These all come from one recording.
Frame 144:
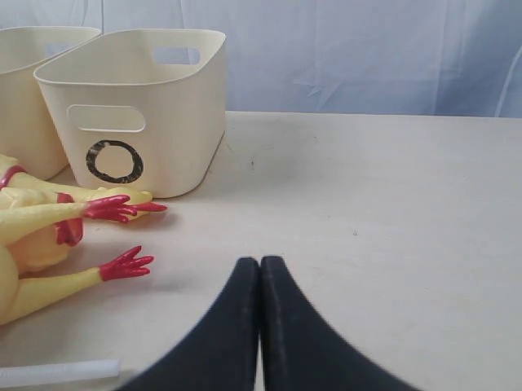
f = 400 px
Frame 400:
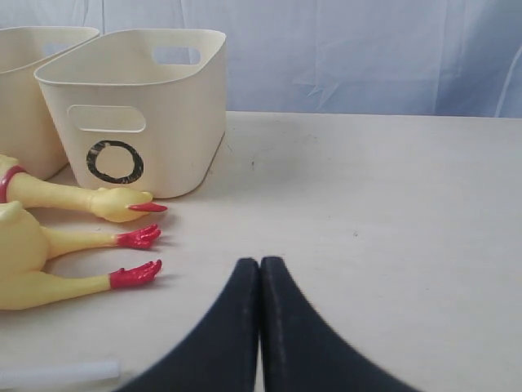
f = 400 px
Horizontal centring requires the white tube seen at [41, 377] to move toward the right.
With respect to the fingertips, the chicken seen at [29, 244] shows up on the left side of the frame.
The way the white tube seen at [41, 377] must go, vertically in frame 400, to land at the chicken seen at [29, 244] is up.
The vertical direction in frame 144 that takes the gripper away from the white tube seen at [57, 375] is up.
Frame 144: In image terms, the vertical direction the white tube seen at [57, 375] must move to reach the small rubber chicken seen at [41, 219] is up.
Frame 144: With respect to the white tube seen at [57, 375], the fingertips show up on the right side of the frame.
